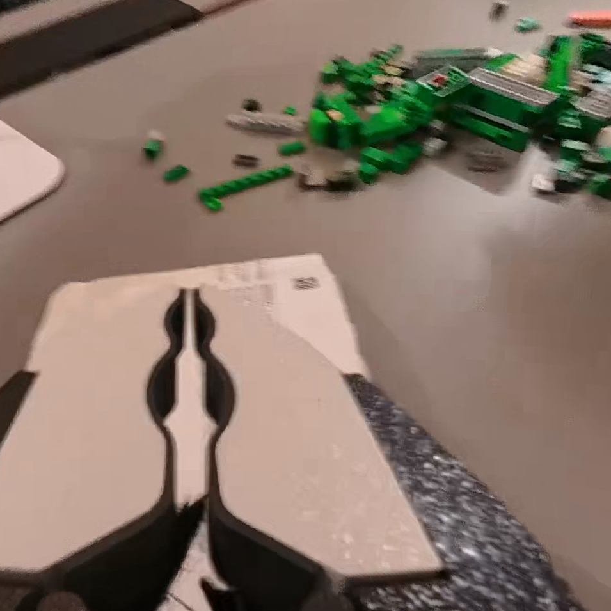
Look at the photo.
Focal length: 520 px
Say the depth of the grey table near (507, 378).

25.7 cm

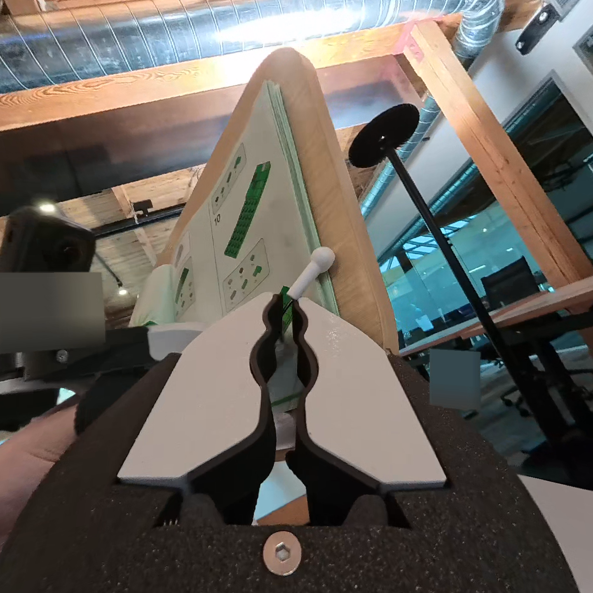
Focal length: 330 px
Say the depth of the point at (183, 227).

30.3 cm

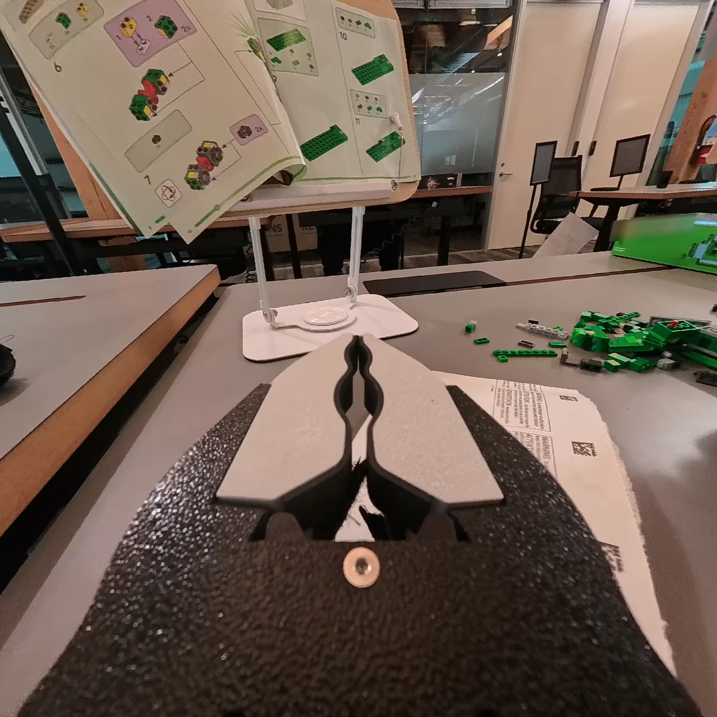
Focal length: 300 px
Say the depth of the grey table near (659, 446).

21.1 cm

